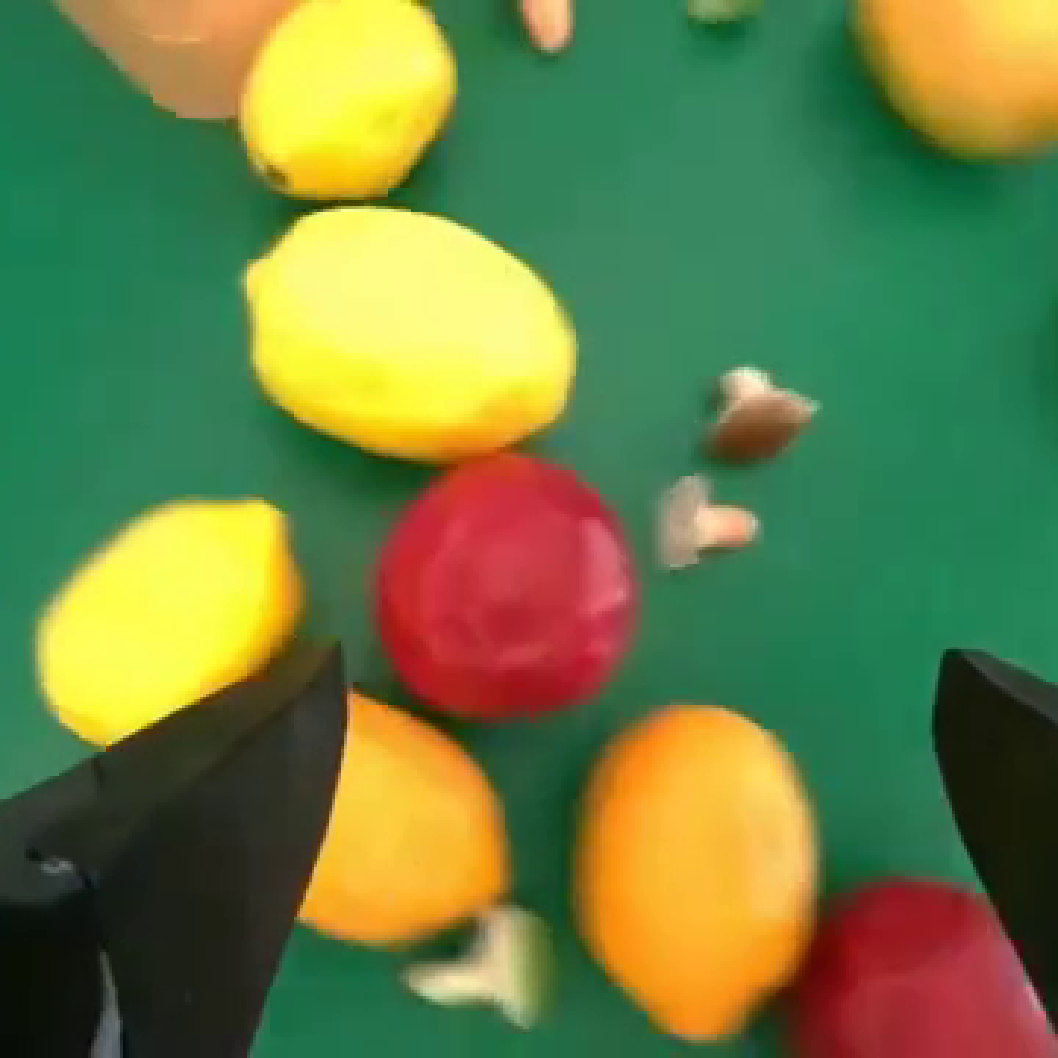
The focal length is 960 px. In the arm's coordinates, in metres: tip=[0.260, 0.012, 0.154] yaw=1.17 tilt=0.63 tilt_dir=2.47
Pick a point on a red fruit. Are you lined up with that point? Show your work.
Red fruit: at (506, 583)
Spot straight below the gripper: (466, 752)
Offset right in the picture ≈ 0.002 m
Offset up in the picture ≈ 0.037 m
Picture right, in the arm's axes = (cos(yaw), sin(yaw)) = (cos(1.17), sin(1.17)) = (0.390, 0.921)
Picture up, in the arm's axes = (-sin(yaw), cos(yaw)) = (-0.921, 0.390)
Move = offset right * picture right + offset up * picture up = 0.002 * (0.390, 0.921) + 0.037 * (-0.921, 0.390) = (-0.033, 0.016) m
Goal = tip + move = (0.260, 0.012) + (-0.033, 0.016) = (0.227, 0.028) m
Distance to move = sqrt((-0.033)^2 + 0.016^2) = 0.037 m
Lined up (within 0.02 m)? 0.037 >= 0.02, so no
